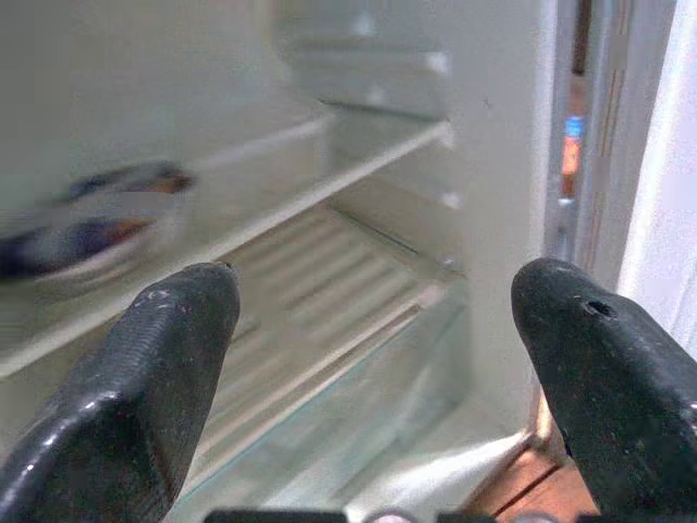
Depth of the spot at 622,352 from the viewer?
A) 3 centimetres
B) 30 centimetres
C) 7 centimetres
D) 14 centimetres
Answer: C) 7 centimetres
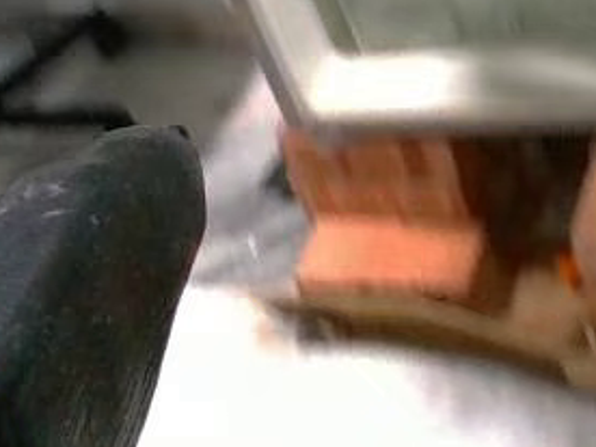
Depth of the spot at 376,283 from the viewer?
A) 194 centimetres
B) 47 centimetres
C) 23 centimetres
D) 96 centimetres
Answer: D) 96 centimetres
